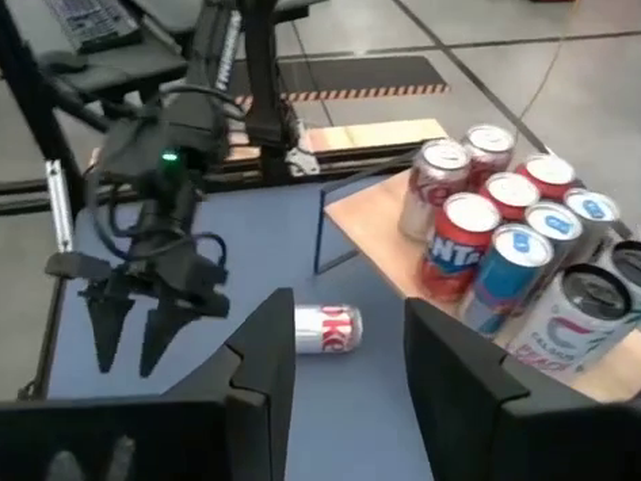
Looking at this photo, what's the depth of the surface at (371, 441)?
approx. 21.6 in
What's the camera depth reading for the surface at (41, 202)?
approx. 30.5 in
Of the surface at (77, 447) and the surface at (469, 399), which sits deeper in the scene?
the surface at (469, 399)
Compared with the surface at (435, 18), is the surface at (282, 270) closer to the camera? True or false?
true
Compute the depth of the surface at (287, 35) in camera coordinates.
approx. 120.9 in
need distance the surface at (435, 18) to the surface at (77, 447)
approx. 155.2 in
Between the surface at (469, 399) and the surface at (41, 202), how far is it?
approx. 34.8 in
